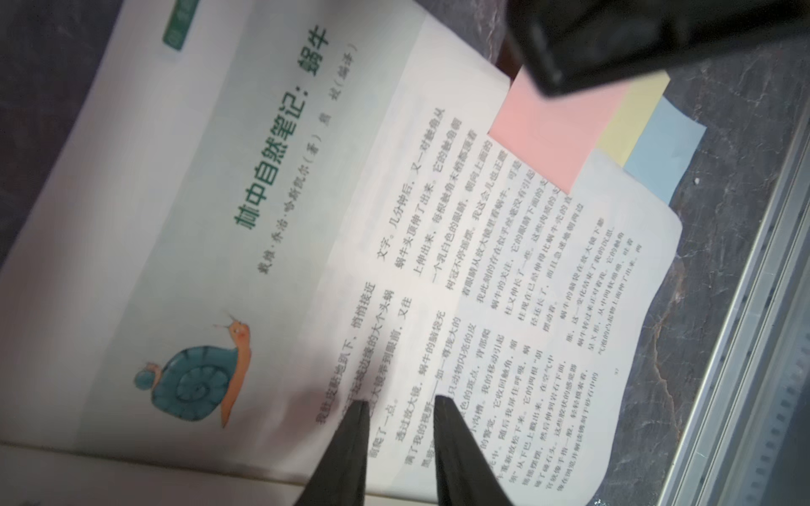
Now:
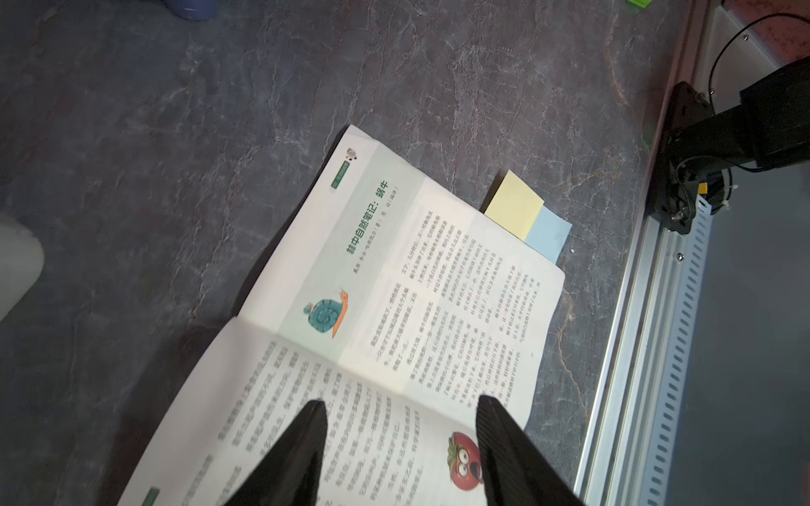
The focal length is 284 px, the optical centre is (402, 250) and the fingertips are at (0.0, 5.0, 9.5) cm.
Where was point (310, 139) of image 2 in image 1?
out of view
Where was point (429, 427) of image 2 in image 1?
out of view
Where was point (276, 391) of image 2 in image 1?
out of view
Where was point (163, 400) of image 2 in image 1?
out of view
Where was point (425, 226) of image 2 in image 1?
[428, 145]
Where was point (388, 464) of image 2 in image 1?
out of view
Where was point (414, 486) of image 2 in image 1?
out of view
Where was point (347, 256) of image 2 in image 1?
[238, 235]
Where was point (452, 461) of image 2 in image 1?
out of view
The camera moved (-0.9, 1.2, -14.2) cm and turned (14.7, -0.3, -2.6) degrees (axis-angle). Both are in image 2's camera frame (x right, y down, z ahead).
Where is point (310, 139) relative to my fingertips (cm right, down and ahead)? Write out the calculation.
Same point in image 1: out of view, so can't triangulate
Estimated depth ≈ 24.3 cm
Right of the camera ≈ -7.9 cm
Down from the camera ≈ -8.9 cm
From the fingertips = (right, down, depth) - fingertips = (-7.9, -8.9, 24.3) - (0.0, 5.0, 9.5) = (-7.9, -13.9, 14.8) cm
If I closed now, would that point be between the fingertips? no
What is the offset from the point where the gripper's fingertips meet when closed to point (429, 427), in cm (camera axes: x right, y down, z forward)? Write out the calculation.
Same point in image 1: out of view, so can't triangulate
Estimated depth ≈ 22.9 cm
Right of the camera ≈ 2.2 cm
Down from the camera ≈ 13.4 cm
From the fingertips = (right, down, depth) - fingertips = (2.2, 13.4, 22.9) - (0.0, 5.0, 9.5) = (2.2, 8.4, 13.4) cm
If I closed now, would that point be between the fingertips? no
